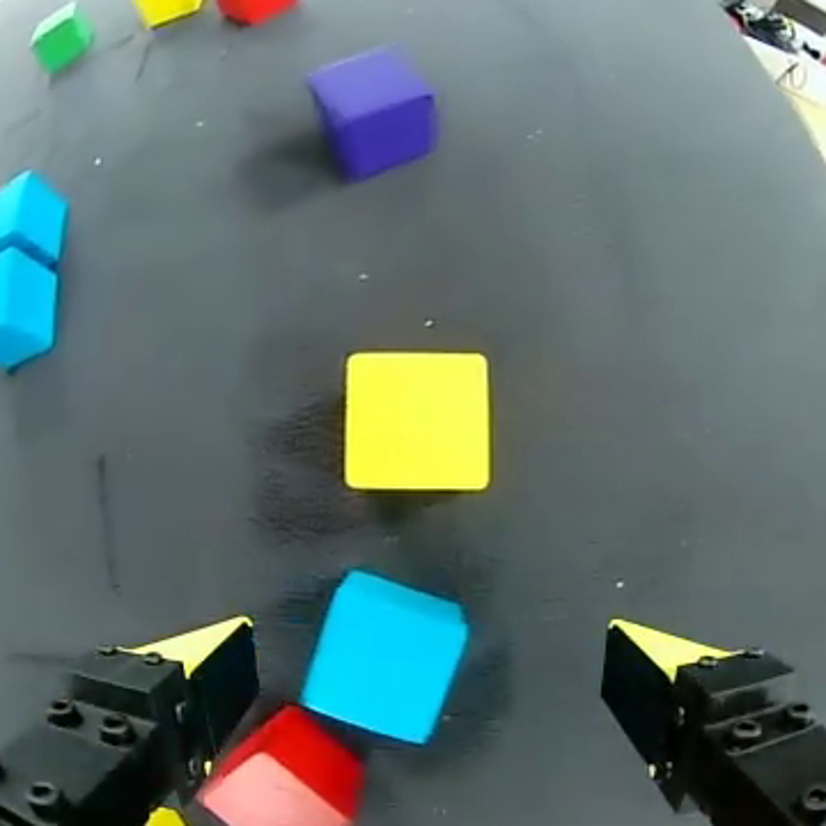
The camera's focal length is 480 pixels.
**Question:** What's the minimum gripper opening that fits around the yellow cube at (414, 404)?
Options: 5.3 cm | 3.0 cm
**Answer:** 3.0 cm

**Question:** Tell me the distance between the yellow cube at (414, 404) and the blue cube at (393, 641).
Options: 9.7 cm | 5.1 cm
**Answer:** 5.1 cm

